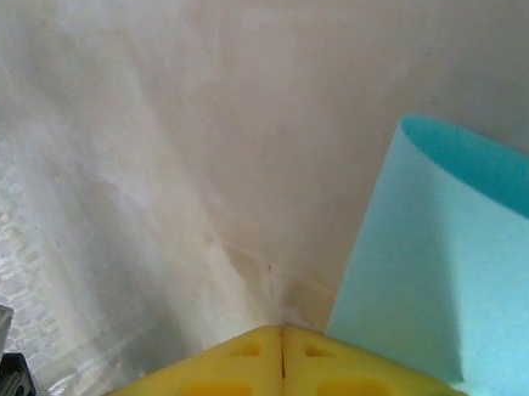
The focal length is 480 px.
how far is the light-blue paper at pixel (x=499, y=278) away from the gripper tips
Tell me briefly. The Euclidean distance from the gripper fingertips to the light-blue paper at pixel (x=499, y=278) is 0.050m.
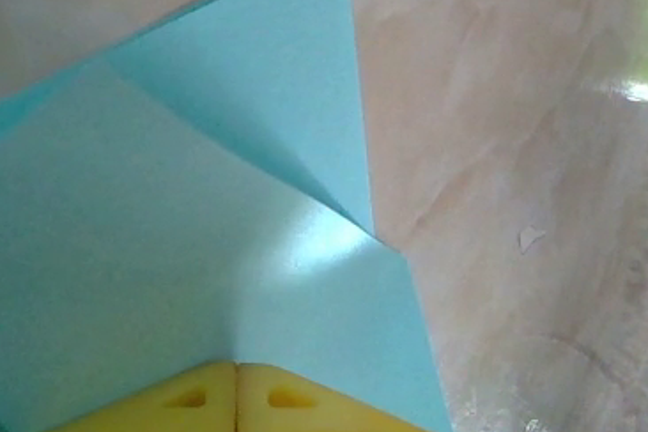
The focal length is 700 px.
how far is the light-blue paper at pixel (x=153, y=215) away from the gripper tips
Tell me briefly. The Euclidean distance from the gripper fingertips to the light-blue paper at pixel (x=153, y=215) is 0.032m.
